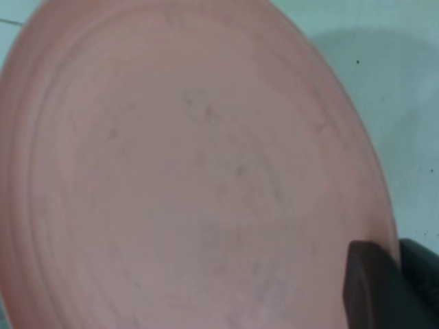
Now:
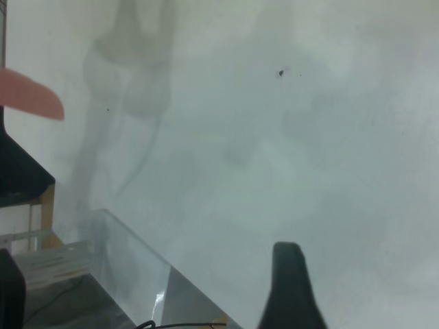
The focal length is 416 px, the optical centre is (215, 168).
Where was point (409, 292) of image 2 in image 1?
out of view
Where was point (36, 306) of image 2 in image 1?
out of view
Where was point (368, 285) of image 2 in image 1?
out of view
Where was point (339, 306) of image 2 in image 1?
out of view
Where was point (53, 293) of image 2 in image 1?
out of view
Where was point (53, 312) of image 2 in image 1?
out of view
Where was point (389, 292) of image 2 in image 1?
out of view
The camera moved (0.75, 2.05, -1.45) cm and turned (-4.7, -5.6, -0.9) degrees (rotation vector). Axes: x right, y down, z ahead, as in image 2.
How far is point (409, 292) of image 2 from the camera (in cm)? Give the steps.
In image 1: out of view, so can't triangulate
Depth by eye ≈ 27.6 cm
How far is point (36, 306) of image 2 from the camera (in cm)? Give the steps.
In image 1: out of view, so can't triangulate
Depth by eye ≈ 129.1 cm
